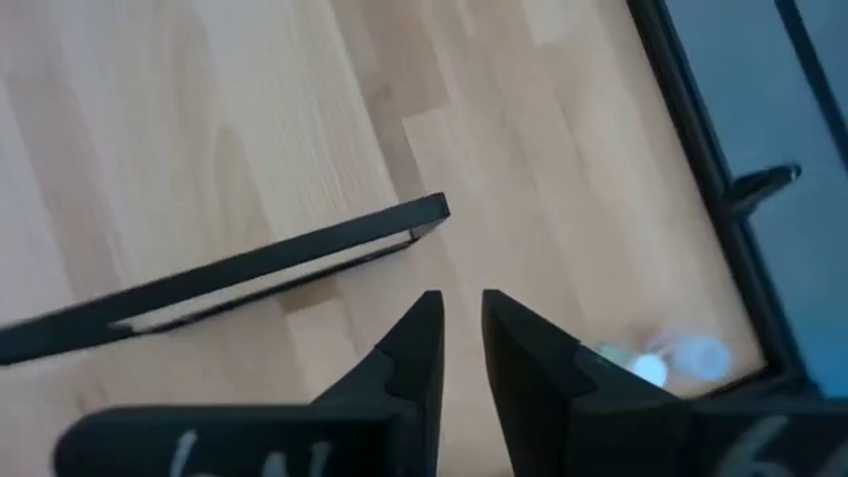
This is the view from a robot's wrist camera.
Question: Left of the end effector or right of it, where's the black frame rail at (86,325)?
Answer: My answer: left.

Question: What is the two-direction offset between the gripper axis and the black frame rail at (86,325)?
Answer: It's 13.5 cm left and 2.9 cm down in the gripper's frame.

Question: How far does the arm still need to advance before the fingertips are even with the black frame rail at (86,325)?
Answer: 3.7 cm forward.

